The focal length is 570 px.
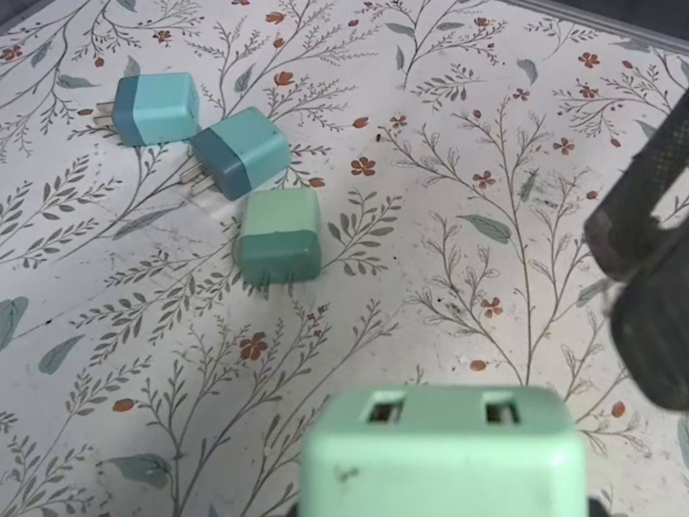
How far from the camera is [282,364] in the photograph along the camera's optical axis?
12.03 inches

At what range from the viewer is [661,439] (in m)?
0.256

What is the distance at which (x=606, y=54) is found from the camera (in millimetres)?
405

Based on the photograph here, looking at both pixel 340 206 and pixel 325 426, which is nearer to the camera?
pixel 325 426

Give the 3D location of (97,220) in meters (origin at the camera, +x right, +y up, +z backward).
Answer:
(-0.144, 0.024, -0.374)

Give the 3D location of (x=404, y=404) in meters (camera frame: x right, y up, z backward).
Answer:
(0.010, -0.022, -0.092)

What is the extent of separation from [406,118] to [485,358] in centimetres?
17.5

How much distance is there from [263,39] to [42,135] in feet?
0.540

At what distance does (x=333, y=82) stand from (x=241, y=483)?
0.262m

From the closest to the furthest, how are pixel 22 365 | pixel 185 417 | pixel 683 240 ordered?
pixel 683 240 → pixel 185 417 → pixel 22 365

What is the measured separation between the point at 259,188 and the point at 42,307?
0.424 ft

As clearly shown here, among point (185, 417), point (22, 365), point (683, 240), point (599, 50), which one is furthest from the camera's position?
point (599, 50)

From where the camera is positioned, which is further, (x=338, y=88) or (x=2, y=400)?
(x=338, y=88)

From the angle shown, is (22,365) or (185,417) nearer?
(185,417)

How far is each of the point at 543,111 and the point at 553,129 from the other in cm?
1.8

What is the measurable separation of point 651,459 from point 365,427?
9.03 inches

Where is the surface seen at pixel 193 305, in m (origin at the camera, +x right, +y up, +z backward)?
(-0.078, -0.022, -0.332)

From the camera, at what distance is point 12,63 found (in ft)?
1.530

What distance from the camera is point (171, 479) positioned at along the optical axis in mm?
283

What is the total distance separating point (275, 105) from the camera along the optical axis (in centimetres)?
41.3

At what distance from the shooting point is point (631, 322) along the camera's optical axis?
0.251ft

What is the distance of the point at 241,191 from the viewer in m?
0.364

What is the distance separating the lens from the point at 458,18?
448 mm
